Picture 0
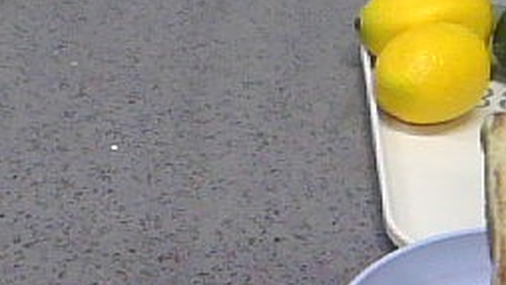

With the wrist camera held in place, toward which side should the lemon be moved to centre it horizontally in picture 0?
left

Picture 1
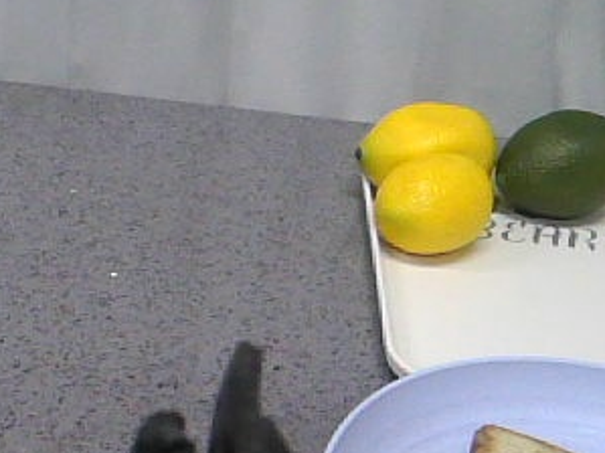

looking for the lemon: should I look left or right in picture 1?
right

